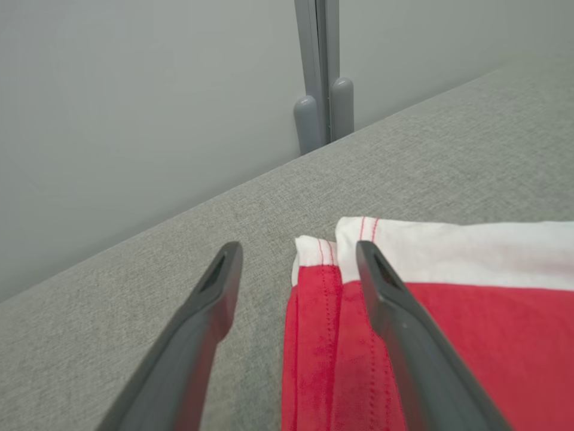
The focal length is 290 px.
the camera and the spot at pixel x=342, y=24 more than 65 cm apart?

no

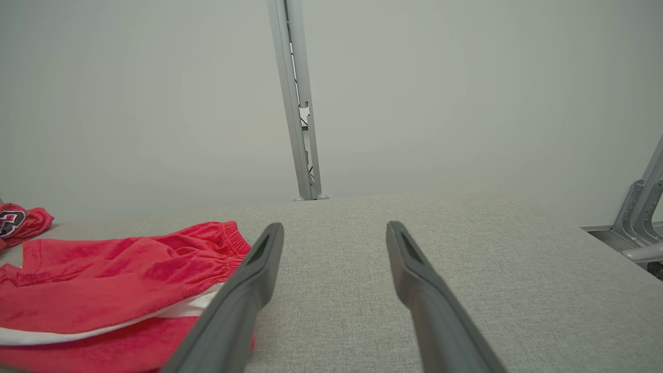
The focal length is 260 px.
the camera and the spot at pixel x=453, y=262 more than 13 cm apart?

yes

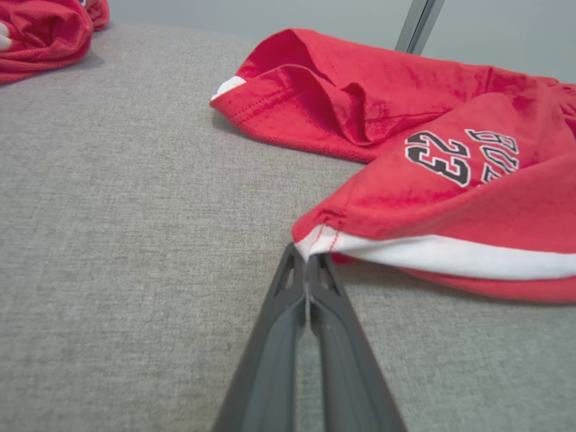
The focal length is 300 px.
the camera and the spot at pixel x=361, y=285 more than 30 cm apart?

no

